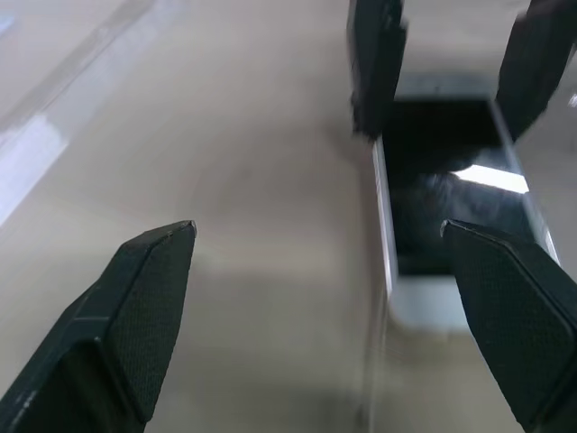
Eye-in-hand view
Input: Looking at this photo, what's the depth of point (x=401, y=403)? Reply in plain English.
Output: Close to 10.4 centimetres.
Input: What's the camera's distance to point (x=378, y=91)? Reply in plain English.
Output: Roughly 13.7 centimetres.
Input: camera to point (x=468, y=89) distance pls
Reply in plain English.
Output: That's 16.7 centimetres.
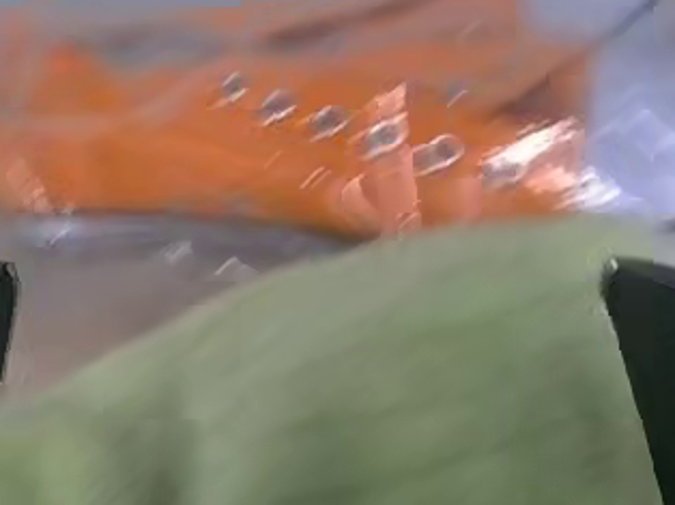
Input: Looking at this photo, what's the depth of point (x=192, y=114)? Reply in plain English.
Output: Close to 22.1 centimetres.
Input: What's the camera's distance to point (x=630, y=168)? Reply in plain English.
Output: Roughly 18.7 centimetres.
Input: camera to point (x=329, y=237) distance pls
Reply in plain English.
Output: That's 18.6 centimetres.
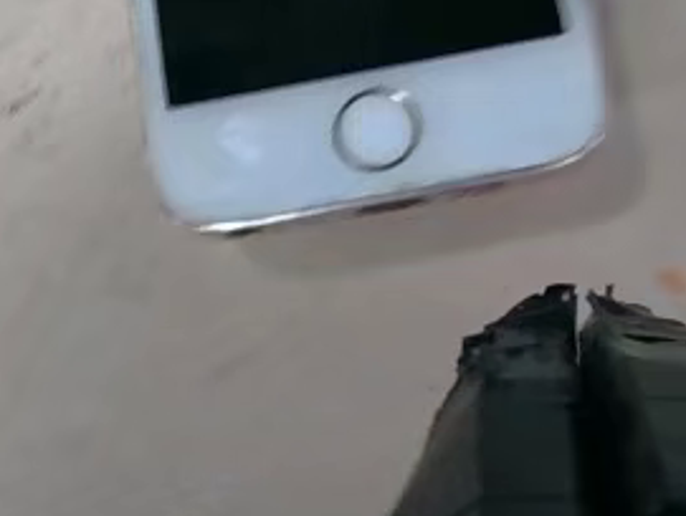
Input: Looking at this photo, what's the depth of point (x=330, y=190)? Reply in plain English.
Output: Close to 13.0 centimetres.
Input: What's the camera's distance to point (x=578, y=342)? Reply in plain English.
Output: Roughly 8.8 centimetres.
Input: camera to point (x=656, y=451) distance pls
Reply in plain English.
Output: That's 6.5 centimetres.
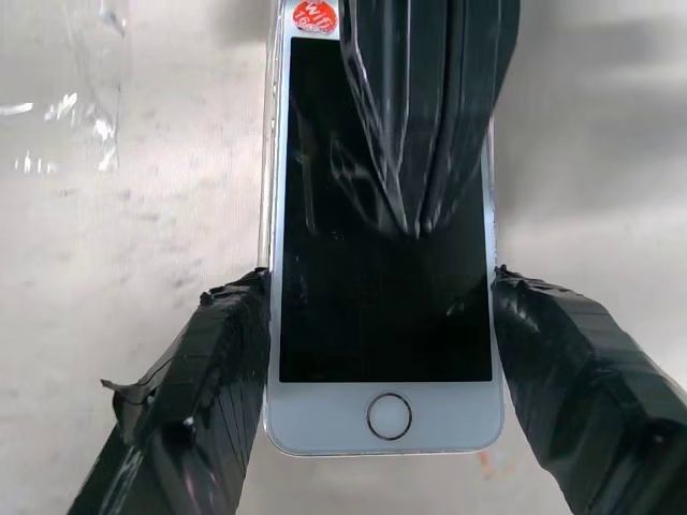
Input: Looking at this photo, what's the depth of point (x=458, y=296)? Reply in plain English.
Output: Close to 10.1 centimetres.
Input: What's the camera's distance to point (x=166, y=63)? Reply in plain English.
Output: Roughly 11.5 centimetres.
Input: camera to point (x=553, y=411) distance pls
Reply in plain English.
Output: That's 7.2 centimetres.
